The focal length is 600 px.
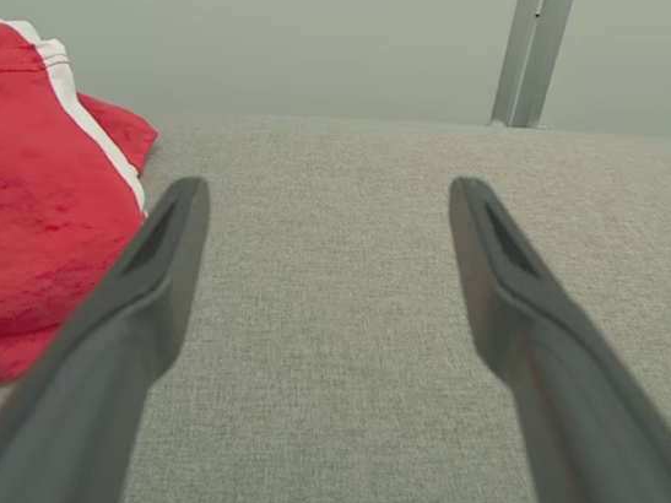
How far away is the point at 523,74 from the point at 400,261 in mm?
603

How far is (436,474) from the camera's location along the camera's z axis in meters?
0.246

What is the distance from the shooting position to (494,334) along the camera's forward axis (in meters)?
0.085

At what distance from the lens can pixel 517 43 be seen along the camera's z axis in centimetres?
80.2

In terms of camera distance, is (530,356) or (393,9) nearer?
(530,356)

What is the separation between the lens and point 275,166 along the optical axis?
419 millimetres

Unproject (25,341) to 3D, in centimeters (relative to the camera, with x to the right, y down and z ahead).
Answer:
(-13.2, 3.8, 25.7)

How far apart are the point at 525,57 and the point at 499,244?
813 millimetres

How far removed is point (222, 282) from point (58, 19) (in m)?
0.603

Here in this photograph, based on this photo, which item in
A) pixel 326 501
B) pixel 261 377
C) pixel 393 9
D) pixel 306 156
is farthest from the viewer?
pixel 393 9

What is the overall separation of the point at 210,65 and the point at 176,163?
0.423 m

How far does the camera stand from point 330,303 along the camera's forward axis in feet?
1.018

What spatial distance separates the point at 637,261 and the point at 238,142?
280mm

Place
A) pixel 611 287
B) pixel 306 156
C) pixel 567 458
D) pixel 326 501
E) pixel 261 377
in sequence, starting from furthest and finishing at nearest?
1. pixel 306 156
2. pixel 611 287
3. pixel 261 377
4. pixel 326 501
5. pixel 567 458

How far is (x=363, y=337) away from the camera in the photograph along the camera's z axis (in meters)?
0.294

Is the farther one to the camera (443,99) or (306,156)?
(443,99)

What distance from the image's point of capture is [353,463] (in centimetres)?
24.7

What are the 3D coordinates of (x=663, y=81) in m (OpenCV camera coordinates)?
(0.473, -0.245, 0.849)

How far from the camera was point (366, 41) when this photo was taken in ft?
2.564

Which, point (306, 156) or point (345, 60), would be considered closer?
point (306, 156)

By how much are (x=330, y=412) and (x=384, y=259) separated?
10.5cm

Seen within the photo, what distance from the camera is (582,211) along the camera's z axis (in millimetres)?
402

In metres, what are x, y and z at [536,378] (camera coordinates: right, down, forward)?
(0.024, 0.015, 0.075)
